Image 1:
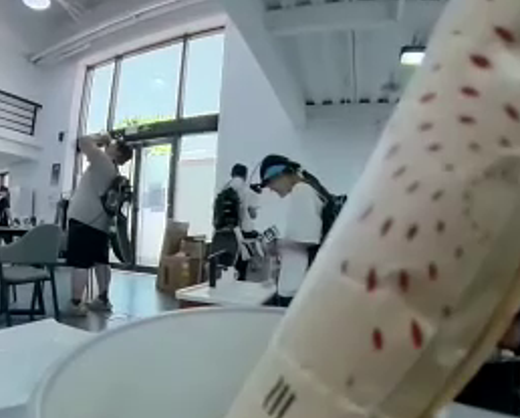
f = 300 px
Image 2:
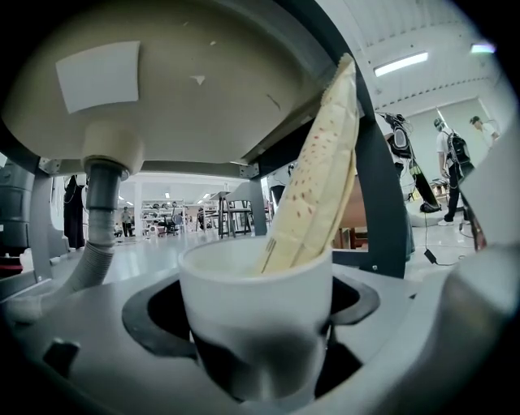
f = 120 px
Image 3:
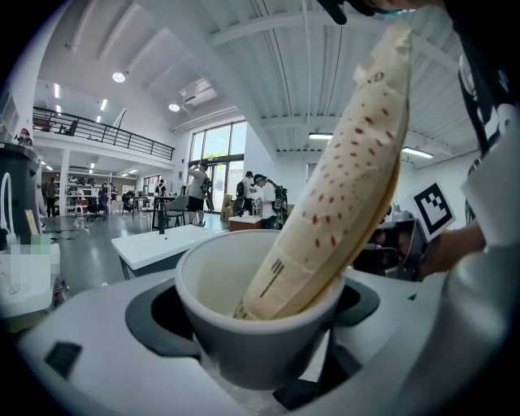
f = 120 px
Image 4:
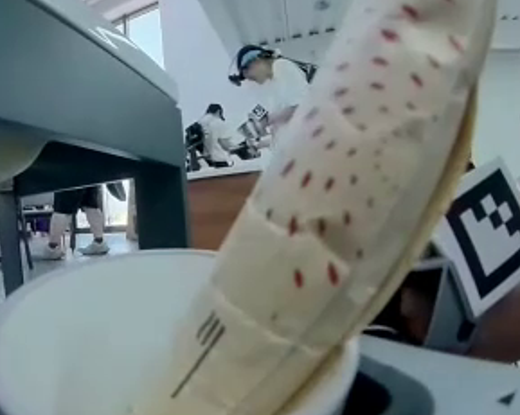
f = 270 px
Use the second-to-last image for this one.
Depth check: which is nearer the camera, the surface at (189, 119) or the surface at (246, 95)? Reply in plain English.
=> The surface at (246, 95), I think.
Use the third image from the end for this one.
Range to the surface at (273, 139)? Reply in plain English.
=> The camera is 32 cm from the surface at (273, 139).
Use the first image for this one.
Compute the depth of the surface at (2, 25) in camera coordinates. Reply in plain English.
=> Close to 468 cm.
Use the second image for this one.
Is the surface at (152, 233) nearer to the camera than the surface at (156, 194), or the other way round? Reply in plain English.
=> The closer one is the surface at (152, 233).
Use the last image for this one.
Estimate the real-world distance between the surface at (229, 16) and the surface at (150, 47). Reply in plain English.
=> About 251 cm, straight-line.
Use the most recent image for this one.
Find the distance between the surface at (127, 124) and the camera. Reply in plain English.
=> Depth: 20 cm.
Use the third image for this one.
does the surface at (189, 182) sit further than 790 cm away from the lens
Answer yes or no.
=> No.
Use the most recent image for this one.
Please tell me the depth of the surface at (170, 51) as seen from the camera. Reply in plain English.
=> Close to 390 cm.
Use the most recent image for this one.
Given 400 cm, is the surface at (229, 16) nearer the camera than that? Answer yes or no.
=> Yes.
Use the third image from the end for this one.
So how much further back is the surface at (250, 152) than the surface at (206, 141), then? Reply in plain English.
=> About 20 cm further away.
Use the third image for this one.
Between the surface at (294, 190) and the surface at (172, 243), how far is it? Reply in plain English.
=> That's roughly 408 cm.
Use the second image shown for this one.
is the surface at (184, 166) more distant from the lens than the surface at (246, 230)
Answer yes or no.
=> No.
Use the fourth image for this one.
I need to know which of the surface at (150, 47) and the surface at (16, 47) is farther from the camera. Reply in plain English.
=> Farther: the surface at (150, 47)
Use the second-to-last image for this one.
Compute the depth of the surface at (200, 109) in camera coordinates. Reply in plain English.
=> About 473 cm from the camera.
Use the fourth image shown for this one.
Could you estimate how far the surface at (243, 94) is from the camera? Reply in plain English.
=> Roughly 383 cm.
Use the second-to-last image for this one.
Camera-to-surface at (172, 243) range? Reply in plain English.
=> Roughly 62 cm.
